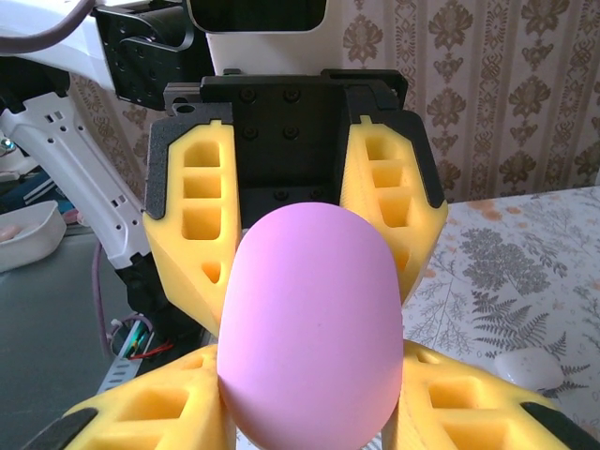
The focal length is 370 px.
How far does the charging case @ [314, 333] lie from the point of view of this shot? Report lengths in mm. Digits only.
75
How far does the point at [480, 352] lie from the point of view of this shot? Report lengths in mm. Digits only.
417
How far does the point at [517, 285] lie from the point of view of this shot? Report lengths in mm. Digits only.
489
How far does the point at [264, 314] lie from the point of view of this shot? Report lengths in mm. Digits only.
77
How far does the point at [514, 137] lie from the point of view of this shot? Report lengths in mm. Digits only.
679
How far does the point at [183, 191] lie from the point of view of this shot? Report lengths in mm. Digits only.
104
